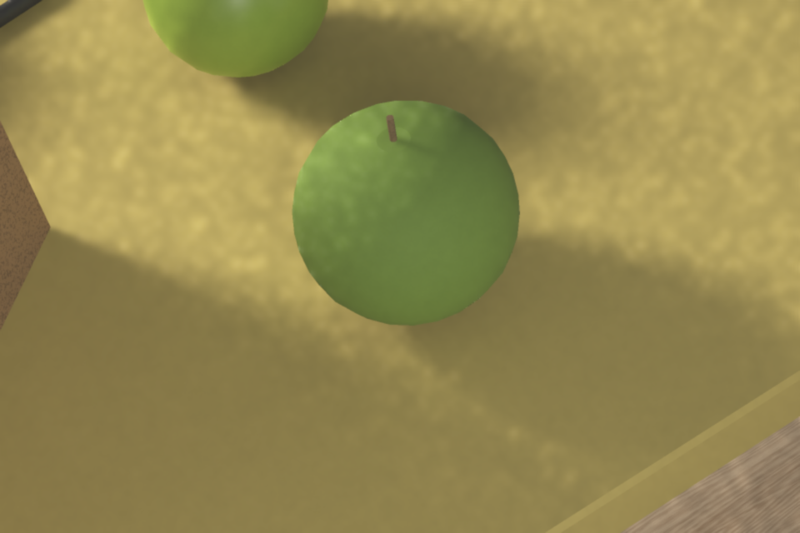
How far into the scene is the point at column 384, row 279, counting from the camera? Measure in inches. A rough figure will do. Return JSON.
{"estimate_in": 18}
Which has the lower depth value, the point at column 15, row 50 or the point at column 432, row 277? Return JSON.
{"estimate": "point at column 432, row 277"}
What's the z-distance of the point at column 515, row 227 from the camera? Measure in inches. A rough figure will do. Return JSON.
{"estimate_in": 19}
